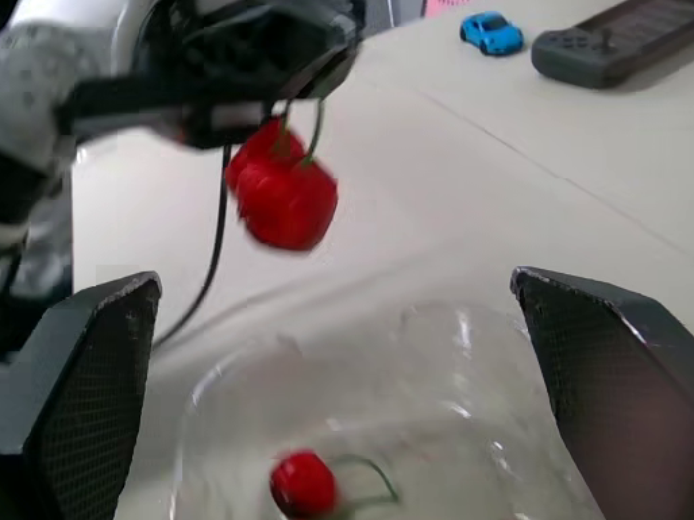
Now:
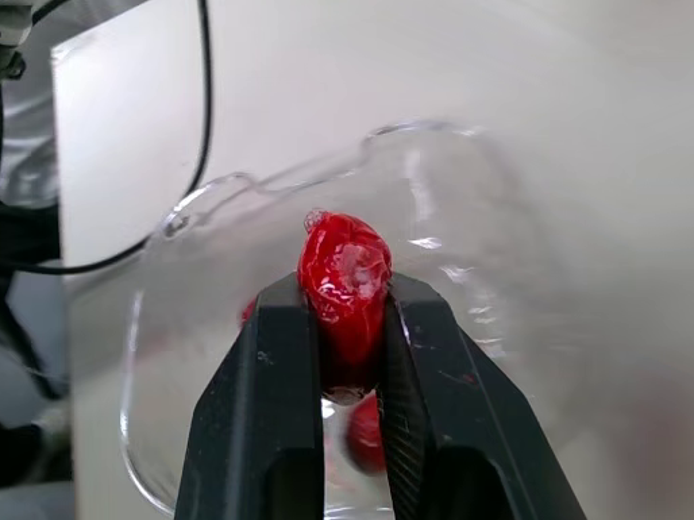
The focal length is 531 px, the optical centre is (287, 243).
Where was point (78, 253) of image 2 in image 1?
hidden
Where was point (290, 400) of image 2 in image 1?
on the gripper
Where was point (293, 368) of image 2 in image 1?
on the gripper
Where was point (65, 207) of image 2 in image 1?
hidden
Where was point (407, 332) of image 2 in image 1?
on the gripper
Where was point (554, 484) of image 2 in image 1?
on the gripper
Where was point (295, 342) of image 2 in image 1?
on the gripper
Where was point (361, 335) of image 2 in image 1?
moved
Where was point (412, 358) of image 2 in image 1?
on the gripper
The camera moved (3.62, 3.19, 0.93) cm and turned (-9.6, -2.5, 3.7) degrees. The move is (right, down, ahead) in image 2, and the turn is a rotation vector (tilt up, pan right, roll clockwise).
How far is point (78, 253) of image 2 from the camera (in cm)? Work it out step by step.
In image 1: hidden, so can't triangulate
Depth ≈ 37.9 cm
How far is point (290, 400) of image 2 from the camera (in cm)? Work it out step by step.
In image 1: it moves with the camera, so can't triangulate
Depth ≈ 6.1 cm
